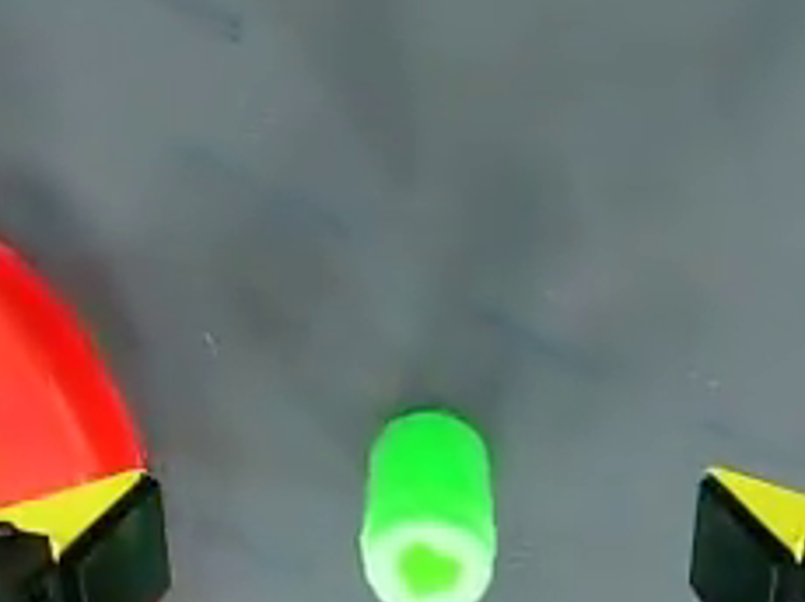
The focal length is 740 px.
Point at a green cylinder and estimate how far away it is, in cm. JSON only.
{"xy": [432, 512], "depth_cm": 12.2}
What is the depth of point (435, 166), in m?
0.170
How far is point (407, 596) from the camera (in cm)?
12.0
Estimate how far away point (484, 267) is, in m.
0.172
